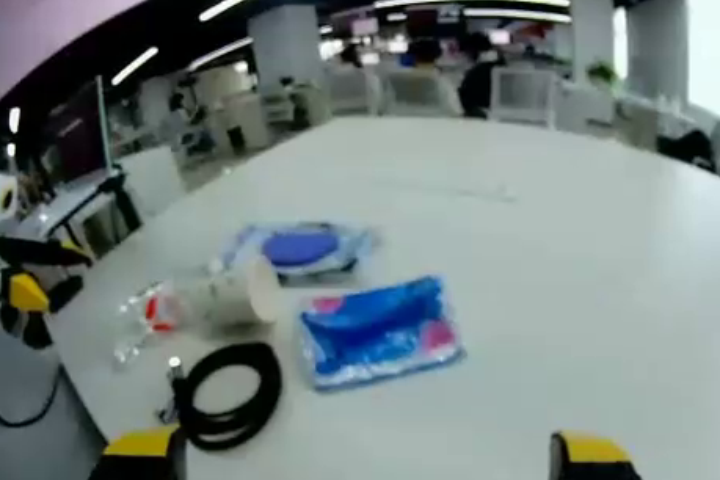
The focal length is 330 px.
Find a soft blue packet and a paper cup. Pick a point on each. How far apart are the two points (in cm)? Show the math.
Soft blue packet: pixel (383, 333), depth ≈ 28.6 cm
Paper cup: pixel (237, 297), depth ≈ 29.2 cm
Gap across the image ≈ 13.7 cm
Depth gap = 29.2 − 28.6 = 0.6 cm
Distance = √(gap across the image² + depth gap²) = √(13.7² + 0.6²) = 13.7 cm
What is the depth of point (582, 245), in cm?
36.6
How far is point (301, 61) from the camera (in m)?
4.409
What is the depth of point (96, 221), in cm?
166.0
